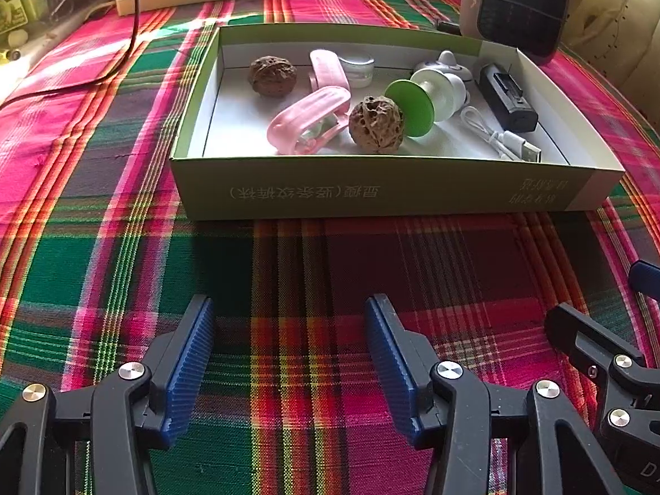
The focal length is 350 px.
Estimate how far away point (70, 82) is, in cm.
24.3
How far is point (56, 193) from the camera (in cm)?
16.4
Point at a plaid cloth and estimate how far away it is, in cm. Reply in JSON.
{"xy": [55, 253], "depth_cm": 14.0}
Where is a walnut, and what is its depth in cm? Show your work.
Location: (374, 122)
Edge pixels: (348, 125), (403, 125)
Size in the image = 403 - 348 = 55 px
Real size ~ 2.7 cm
Depth = focal length * real size / size in the image = 350 * 2.7 / 55 = 17.2 cm
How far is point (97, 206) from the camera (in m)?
0.16
